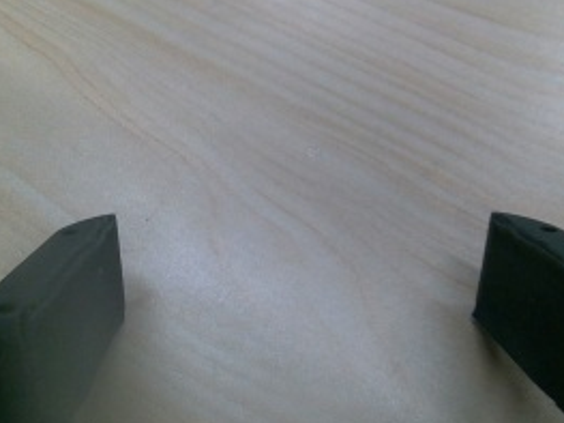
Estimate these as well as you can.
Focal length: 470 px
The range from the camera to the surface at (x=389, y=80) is 5.4 inches.
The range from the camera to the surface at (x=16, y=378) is 2.2 inches.
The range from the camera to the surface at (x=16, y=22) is 5.7 inches.
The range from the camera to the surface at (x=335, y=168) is 4.8 inches.
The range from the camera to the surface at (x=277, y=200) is 4.6 inches.
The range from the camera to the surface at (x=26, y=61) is 5.4 inches.
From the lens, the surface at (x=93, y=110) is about 5.0 inches away.
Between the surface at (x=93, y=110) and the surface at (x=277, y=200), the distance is 2.3 inches.
